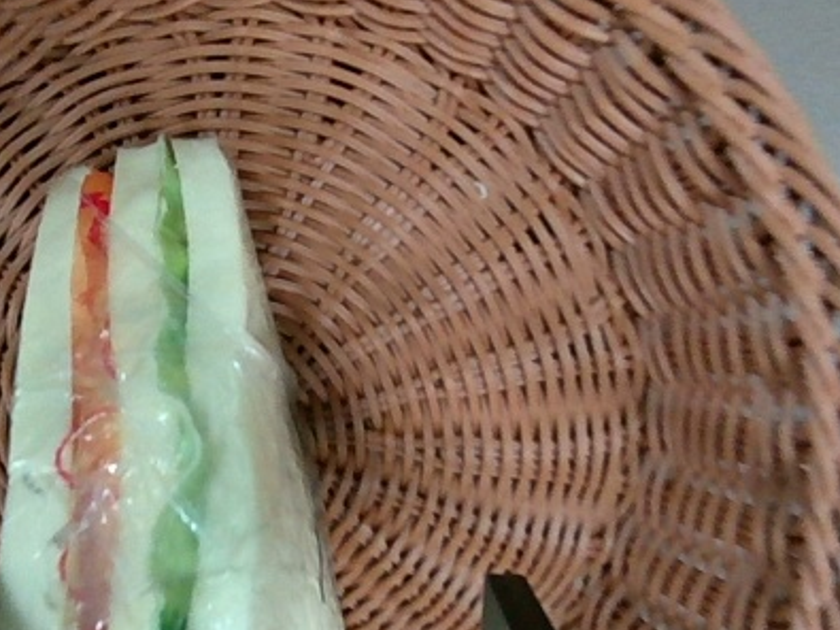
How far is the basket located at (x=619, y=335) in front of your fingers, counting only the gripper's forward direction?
0.054 metres from the fingertips.
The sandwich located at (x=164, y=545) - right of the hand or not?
Nope
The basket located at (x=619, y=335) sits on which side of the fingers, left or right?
Easy: right.
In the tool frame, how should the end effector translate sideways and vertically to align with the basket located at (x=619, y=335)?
Shift 0.092 metres right and 0.040 metres up.
